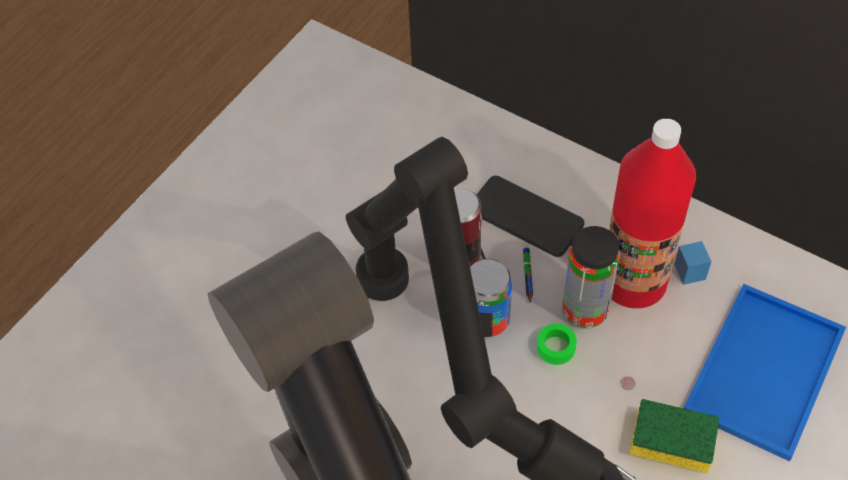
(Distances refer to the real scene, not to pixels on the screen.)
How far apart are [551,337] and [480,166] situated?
11.51 inches

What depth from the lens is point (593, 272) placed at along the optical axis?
139.5cm

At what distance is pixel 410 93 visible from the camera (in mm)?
1743

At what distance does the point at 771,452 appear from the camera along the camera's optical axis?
4.597ft

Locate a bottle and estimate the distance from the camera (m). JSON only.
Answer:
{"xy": [650, 215], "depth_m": 1.351}

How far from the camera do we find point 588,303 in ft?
4.761

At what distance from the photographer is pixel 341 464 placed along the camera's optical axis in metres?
1.080

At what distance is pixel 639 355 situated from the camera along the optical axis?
58.37 inches

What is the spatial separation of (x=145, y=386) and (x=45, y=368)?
136mm

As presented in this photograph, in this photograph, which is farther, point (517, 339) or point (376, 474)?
point (517, 339)

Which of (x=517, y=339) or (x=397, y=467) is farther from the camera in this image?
(x=517, y=339)

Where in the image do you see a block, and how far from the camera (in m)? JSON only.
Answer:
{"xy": [692, 262], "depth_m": 1.507}

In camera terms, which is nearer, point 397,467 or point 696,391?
point 397,467

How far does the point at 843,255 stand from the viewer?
1956 millimetres

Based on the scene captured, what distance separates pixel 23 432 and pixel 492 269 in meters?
0.615

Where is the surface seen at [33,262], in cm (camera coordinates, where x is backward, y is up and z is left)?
(-269.5, -5.2, 90.1)

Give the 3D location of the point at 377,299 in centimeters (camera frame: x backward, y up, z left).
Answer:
(-153.3, -7.8, 6.1)

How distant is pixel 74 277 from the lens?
1.575m

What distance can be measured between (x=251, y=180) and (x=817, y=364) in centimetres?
80.1
